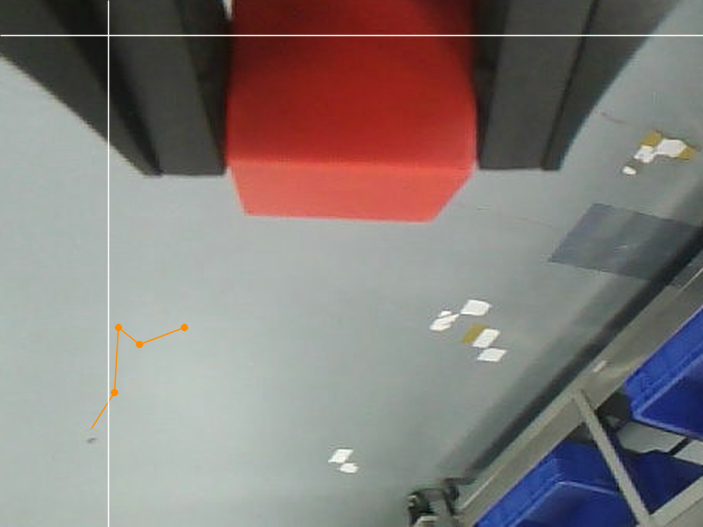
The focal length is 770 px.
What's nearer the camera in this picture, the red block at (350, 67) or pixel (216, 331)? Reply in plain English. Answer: The red block at (350, 67), by the look of it.
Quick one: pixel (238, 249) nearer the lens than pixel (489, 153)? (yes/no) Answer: No
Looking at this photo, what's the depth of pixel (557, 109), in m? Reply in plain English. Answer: It's about 0.10 metres away.
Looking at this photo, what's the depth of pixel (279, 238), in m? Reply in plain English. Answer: It's roughly 1.53 metres from the lens.
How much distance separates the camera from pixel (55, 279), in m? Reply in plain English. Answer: That's 1.45 metres.
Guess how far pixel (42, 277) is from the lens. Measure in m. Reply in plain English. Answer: Roughly 1.44 metres from the viewpoint.
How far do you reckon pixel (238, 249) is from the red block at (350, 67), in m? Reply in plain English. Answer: Estimated: 1.41 metres.
